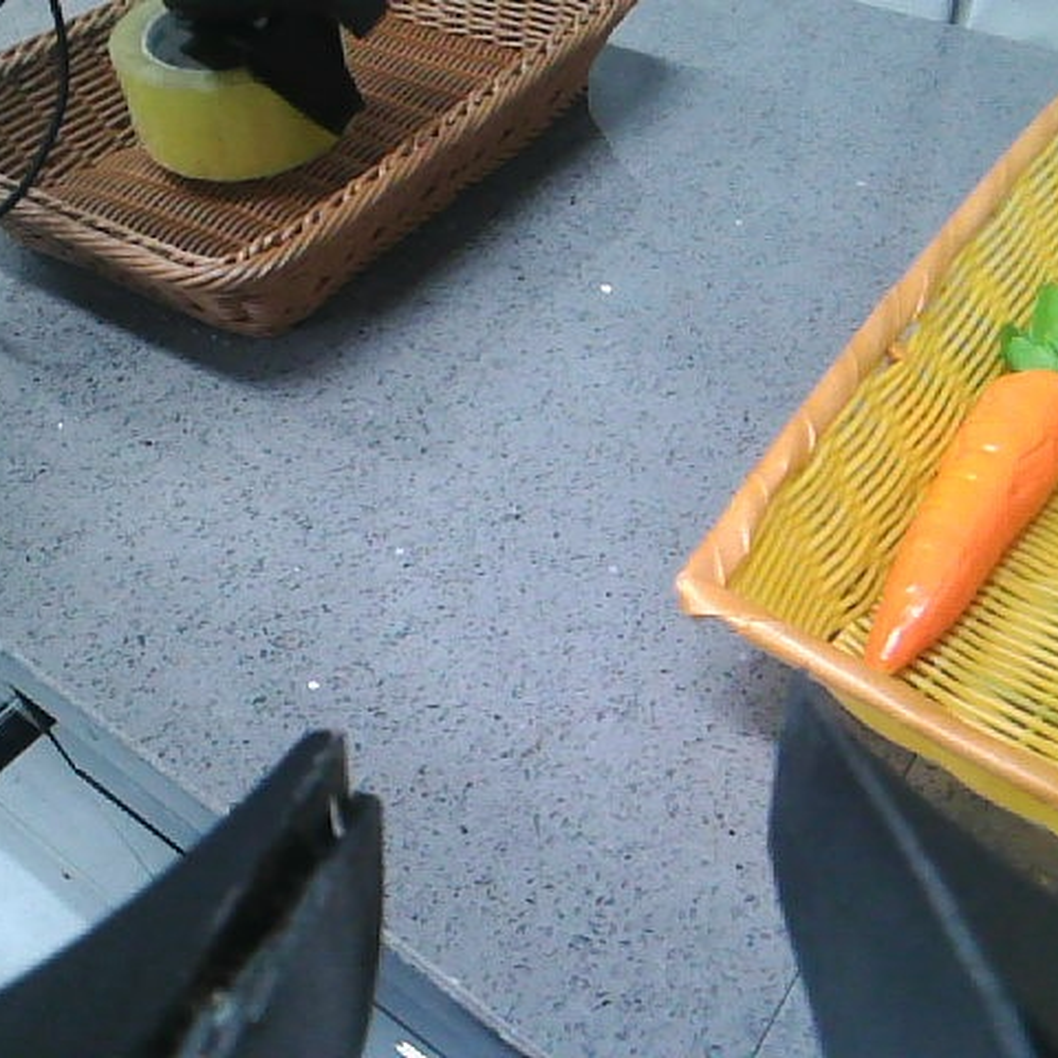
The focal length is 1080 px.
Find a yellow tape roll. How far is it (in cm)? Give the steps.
Pixel: (208, 122)
Edges: (108, 42), (276, 171)
Apparent size = √((276 − 108)² + (171 − 42)²) = 212 px
True size ≈ 9.8 cm
Depth = focal length × true size / apparent size = 1080 × 9.8 / 212 = 49.9 cm
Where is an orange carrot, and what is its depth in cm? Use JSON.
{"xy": [1010, 452], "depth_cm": 37.1}
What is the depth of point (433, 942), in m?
0.31
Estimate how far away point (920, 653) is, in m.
0.35
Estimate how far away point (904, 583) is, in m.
0.35
